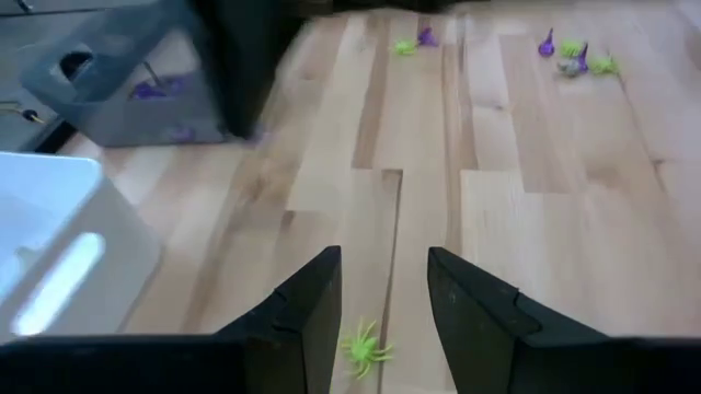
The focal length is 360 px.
Measured sideways from the fingers, the position of the yellow-green spider decoration at [364, 354] is 0.4 cm to the left.
The gripper's remaining advance to be level with the white bin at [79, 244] is 7.8 cm.
The distance from the camera to the yellow-green spider decoration at [364, 354] is 19.9 cm.
In the gripper frame, the vertical correction needed to align with the yellow-green spider decoration at [364, 354] is 9.4 cm down.
The side of the gripper that the white bin is on is the left.
